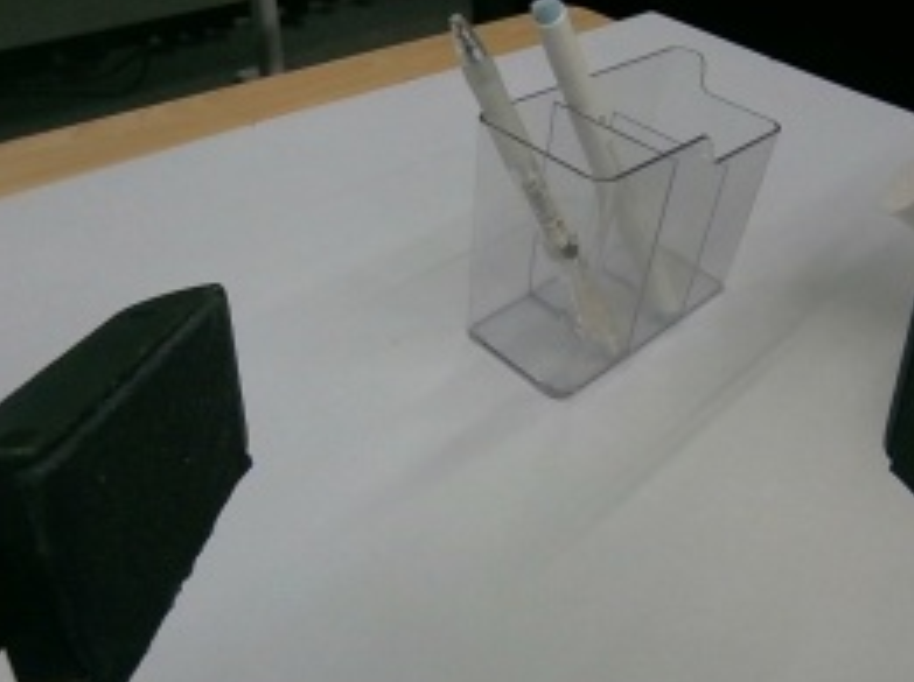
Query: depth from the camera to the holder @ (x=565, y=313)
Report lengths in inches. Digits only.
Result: 11.5
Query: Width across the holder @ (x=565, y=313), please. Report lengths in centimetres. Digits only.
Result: 14.8
